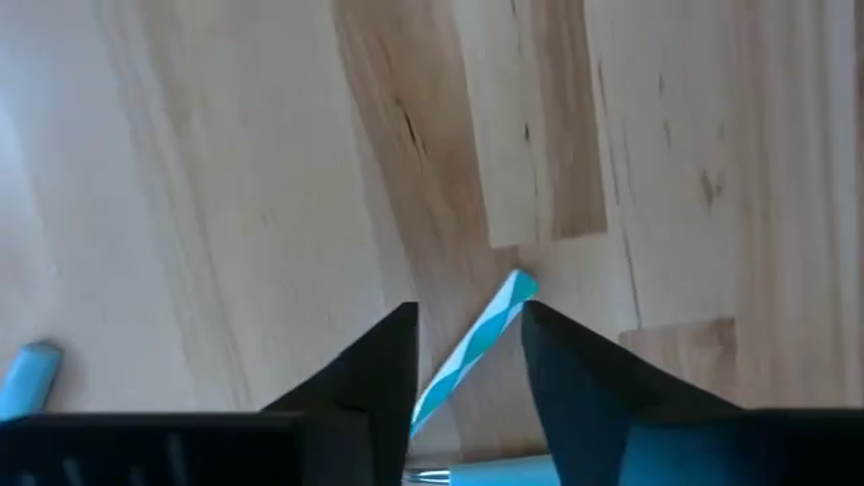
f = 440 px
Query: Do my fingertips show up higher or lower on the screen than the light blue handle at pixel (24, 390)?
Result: higher
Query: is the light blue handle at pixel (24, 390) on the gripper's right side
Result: no
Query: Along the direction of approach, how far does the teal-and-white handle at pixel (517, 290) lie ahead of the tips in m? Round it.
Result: 0.05
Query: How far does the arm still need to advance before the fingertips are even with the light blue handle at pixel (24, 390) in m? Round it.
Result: 0.05
